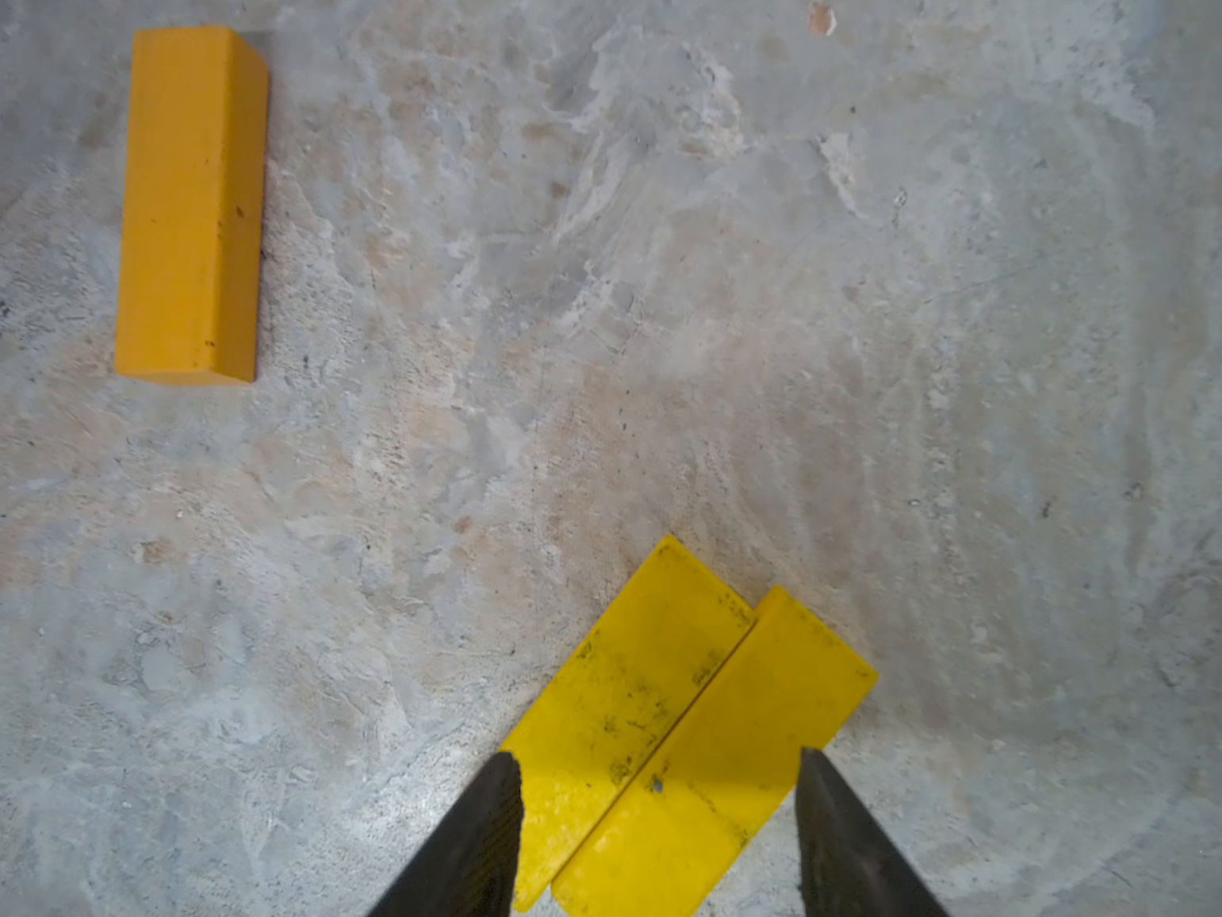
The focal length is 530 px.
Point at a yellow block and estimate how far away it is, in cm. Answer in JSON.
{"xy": [189, 277], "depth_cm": 14.5}
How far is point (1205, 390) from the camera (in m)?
0.143
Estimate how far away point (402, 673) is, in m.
0.152
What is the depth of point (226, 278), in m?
0.148
